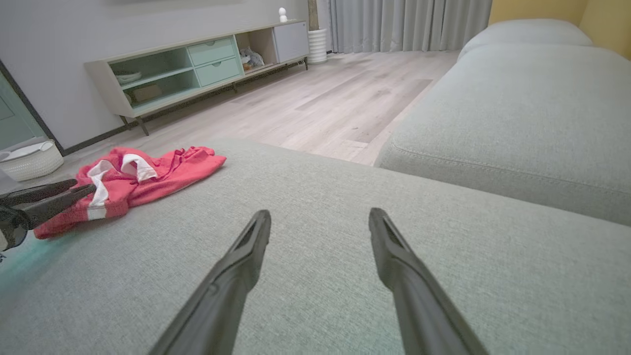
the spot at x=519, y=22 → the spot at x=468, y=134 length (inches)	73.5
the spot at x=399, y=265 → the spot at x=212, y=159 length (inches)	14.4
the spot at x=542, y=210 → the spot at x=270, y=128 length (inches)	57.5
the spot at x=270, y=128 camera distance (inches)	60.1
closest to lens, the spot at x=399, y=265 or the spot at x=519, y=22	spot at x=399, y=265
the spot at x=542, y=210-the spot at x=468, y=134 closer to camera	spot at x=542, y=210
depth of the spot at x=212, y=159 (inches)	15.0
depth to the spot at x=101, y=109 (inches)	66.6
